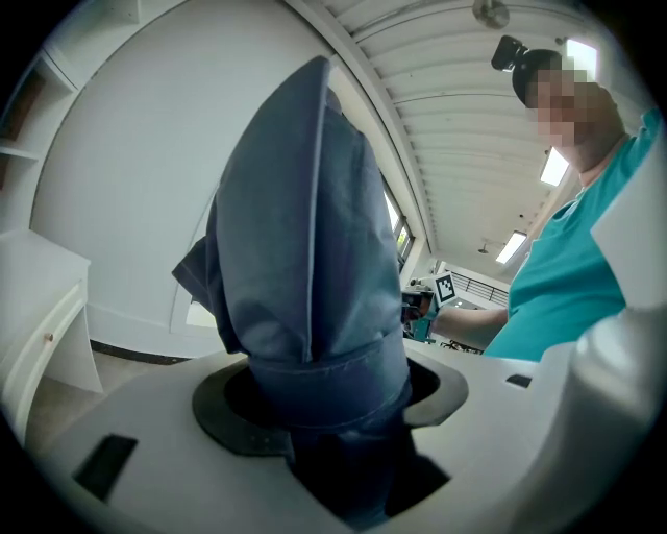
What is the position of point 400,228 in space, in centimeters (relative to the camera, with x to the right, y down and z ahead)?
(152.7, -79.4, 328.4)

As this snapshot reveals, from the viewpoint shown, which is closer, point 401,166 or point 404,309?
point 404,309

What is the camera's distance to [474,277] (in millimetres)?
3773

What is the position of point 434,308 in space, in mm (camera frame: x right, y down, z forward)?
(209, 90, 284)

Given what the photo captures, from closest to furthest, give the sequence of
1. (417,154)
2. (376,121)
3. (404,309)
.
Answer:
1. (404,309)
2. (376,121)
3. (417,154)

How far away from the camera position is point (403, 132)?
56.94 inches

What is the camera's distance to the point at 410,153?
1672mm

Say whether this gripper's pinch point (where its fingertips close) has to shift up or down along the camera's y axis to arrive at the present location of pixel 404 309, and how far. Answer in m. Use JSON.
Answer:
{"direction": "down", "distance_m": 0.042}

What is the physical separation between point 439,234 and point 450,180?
176.4 cm

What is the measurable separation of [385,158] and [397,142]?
0.856 feet

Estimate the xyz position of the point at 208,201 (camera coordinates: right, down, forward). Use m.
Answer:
(-0.644, -0.330, 0.670)

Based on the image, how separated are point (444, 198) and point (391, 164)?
1.230 meters

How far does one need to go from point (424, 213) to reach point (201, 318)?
11.524ft

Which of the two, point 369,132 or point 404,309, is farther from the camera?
point 369,132

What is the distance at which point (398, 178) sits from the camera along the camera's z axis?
201.6 cm

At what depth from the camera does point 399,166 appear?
1798 mm

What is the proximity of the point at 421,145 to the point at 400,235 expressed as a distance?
2.089m

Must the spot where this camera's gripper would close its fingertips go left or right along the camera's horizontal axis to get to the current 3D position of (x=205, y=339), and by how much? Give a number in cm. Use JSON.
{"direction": "left", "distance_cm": 85.6}

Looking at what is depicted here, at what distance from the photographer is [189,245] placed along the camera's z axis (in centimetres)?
66.1

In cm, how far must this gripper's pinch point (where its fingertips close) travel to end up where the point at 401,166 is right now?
239.5

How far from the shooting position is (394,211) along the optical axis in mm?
2854

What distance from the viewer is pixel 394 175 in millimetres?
1985

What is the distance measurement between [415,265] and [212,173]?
3977mm

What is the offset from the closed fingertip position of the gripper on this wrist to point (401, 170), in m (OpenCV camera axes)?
(0.949, -1.344, 1.756)

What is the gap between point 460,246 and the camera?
124.91 inches

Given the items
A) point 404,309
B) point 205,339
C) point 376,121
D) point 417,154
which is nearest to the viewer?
point 404,309
